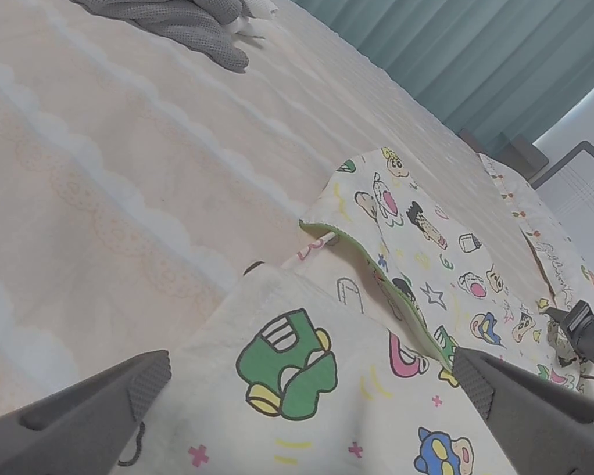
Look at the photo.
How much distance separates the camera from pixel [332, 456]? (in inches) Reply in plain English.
Pixel [332, 456] appears at a camera distance of 4.4 inches.
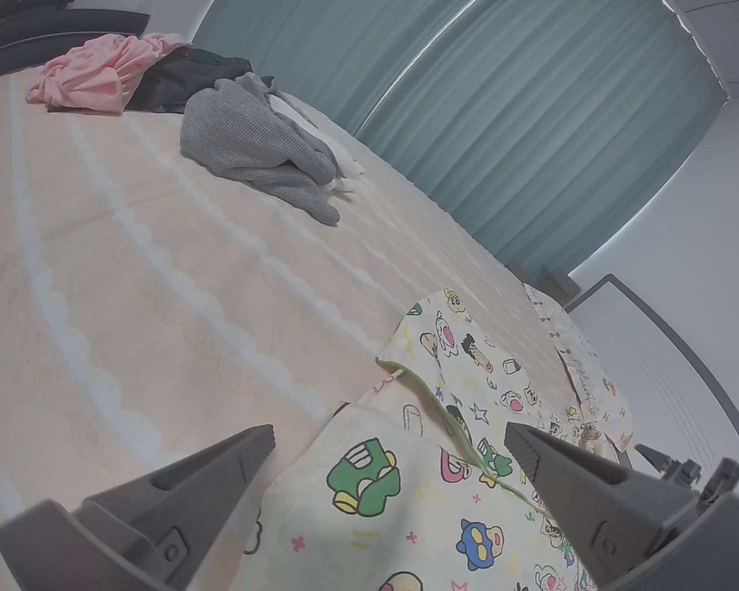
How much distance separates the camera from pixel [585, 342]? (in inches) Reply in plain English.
Pixel [585, 342] appears at a camera distance of 32.7 inches.
